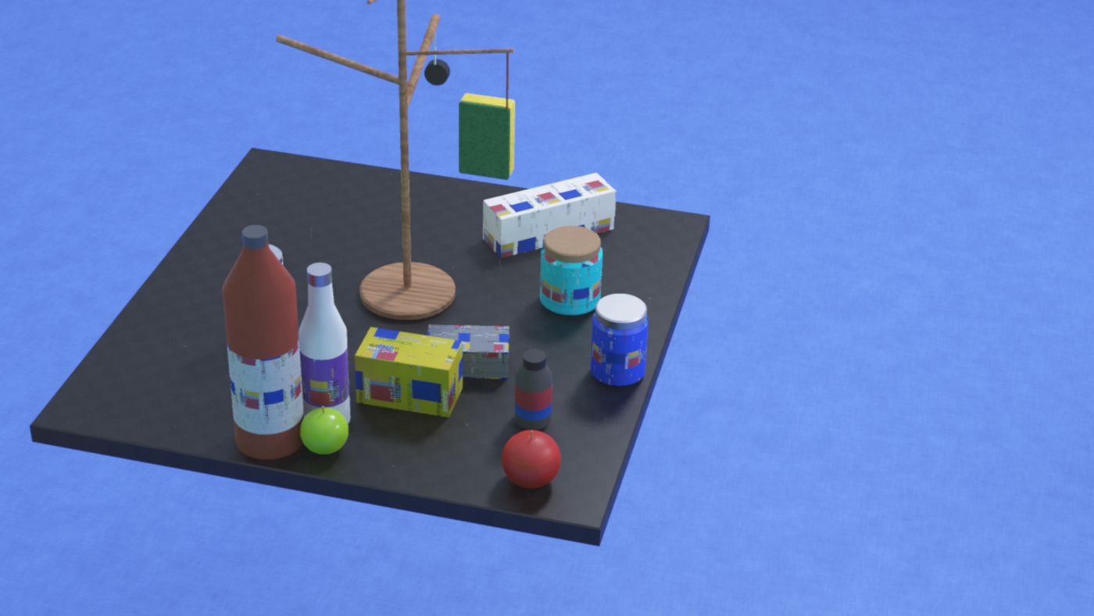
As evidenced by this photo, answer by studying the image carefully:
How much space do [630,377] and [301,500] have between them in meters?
1.230

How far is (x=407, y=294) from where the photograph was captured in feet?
8.674

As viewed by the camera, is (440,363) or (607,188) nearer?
(440,363)

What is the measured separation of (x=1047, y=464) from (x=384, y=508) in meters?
1.310

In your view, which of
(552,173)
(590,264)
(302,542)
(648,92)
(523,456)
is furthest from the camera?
(648,92)

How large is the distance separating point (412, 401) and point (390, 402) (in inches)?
1.26

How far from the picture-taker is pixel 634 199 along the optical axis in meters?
4.497

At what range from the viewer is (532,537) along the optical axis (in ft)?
11.358

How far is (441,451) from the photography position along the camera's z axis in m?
2.371

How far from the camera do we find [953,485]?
11.867 feet

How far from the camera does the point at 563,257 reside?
8.456 ft

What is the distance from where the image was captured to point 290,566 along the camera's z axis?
338.0 centimetres

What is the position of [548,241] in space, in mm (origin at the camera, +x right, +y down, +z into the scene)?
(2, -92, 2600)

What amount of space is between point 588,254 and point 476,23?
282.8 centimetres

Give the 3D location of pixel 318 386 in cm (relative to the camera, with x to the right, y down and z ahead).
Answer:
(-29.0, 10.0, 235.7)

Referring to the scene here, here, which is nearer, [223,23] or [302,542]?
[302,542]

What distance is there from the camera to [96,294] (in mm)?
4102
